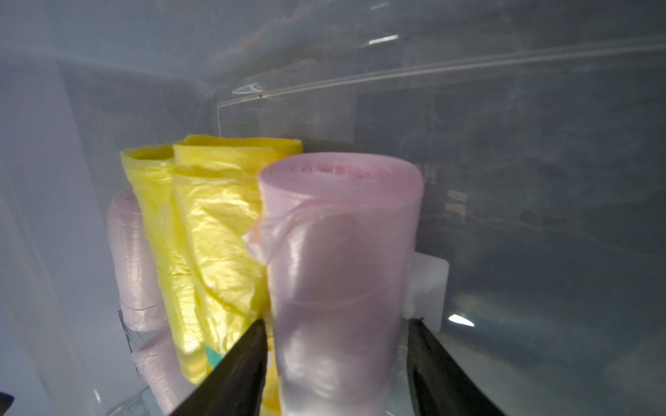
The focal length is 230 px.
Q: To protect a centred gripper from the yellow roll near column 146, row 162, on which side should a bumper pad go, left or right?
A: left
Q: In a nearest-first ordering of the pink roll near column 142, row 302 and the yellow roll near column 146, row 162 by distance from the camera, would placing the yellow roll near column 146, row 162 second be correct or wrong?
A: wrong
Q: Using the usual image convention with the origin at the top-left corner, which has a greater row index: the pink roll near column 142, row 302 or the yellow roll near column 146, row 162?
A: the pink roll
Q: After rotating the image 180 degrees, would the yellow roll near column 146, row 162 be shown higher than the pink roll near column 142, row 302?
A: no
Q: Judged from the camera's view, is the sentence 'the pink roll near column 142, row 302 is not on the gripper's left' false or true?
A: false
